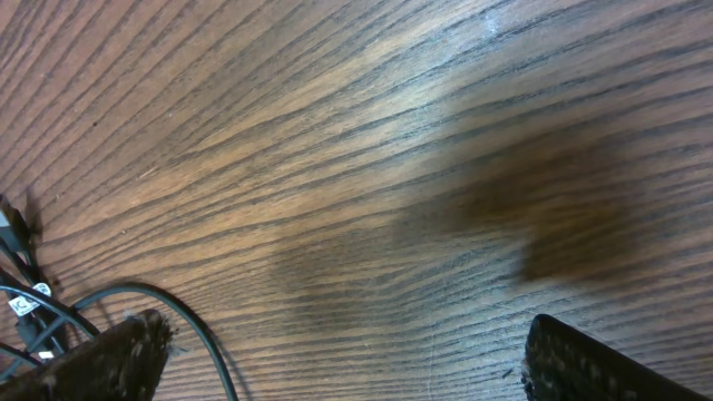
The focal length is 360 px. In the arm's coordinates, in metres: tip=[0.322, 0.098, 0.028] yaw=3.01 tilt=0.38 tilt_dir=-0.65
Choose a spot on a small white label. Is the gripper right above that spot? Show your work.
Small white label: pixel (23, 305)
Where the gripper would land: (387, 272)
Error right in the image ≈ -0.213 m
Error up in the image ≈ -0.053 m
Image right, in the arm's axes = (cos(yaw), sin(yaw)) = (cos(3.01), sin(3.01)) = (-0.991, 0.131)
Image up, in the arm's axes = (-sin(yaw), cos(yaw)) = (-0.131, -0.991)
Move = error right * image right + error up * image up = -0.213 * (-0.991, 0.131) + (-0.053) * (-0.131, -0.991) = (0.218, 0.025) m
New position = tip + move = (0.322, 0.098) + (0.218, 0.025) = (0.540, 0.123) m
Length of the move = sqrt(0.218^2 + 0.025^2) = 0.219 m
Lined up (within 0.02 m)? 0.219 >= 0.02, so no
